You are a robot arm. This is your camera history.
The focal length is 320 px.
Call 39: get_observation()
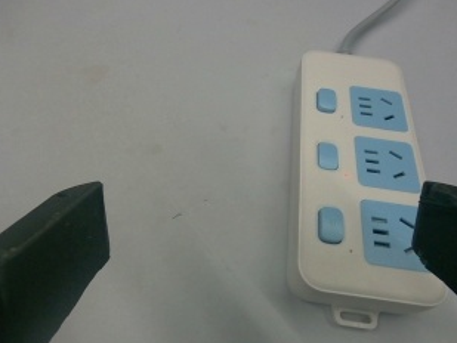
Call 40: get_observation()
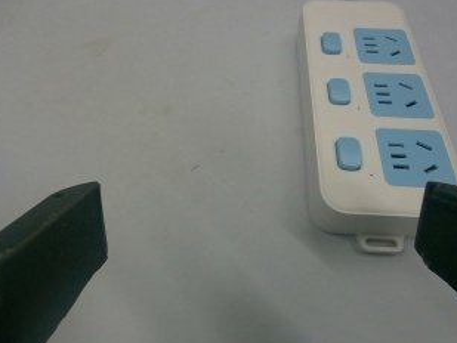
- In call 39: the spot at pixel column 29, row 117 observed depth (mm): 219
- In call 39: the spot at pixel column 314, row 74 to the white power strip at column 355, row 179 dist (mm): 82
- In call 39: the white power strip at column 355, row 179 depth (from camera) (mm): 172
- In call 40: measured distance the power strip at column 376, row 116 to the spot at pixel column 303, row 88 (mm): 50
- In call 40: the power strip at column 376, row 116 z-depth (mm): 172
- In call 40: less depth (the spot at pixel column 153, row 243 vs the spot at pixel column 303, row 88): spot at pixel column 153, row 243
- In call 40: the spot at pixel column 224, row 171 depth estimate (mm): 189
